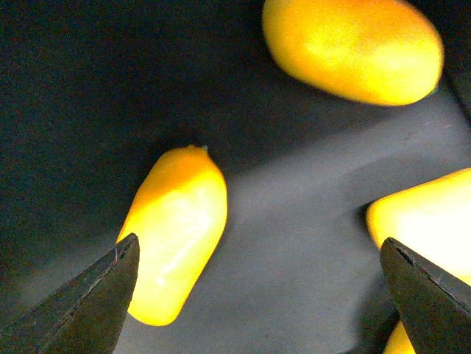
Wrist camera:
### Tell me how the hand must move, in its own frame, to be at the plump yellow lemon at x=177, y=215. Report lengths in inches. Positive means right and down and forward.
(-1.6, 1.2, 2.3)

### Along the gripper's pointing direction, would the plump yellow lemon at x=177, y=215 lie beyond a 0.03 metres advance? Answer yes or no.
Yes.

